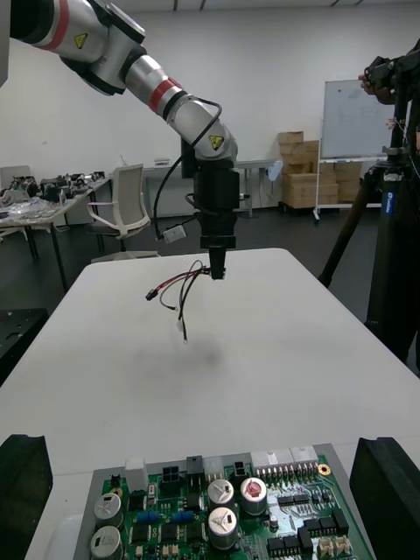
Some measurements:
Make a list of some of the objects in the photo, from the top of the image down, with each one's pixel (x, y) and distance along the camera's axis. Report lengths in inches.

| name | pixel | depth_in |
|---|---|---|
| whiteboard | [354, 122] | 164.5 |
| cardboard box | [283, 137] | 182.8 |
| cardboard box | [311, 146] | 182.2 |
| cardboard box | [292, 149] | 183.3 |
| cardboard box | [312, 157] | 184.1 |
| cardboard box | [293, 158] | 185.2 |
| cardboard box | [325, 168] | 177.0 |
| cardboard box | [288, 169] | 188.9 |
| cardboard box | [346, 171] | 177.9 |
| black tripod | [391, 176] | 37.5 |
| cardboard box | [302, 179] | 179.8 |
| cardboard box | [348, 191] | 181.2 |
| cardboard box | [303, 197] | 183.0 |
| white office chair | [129, 217] | 120.6 |
| green circuit board | [295, 499] | 9.3 |

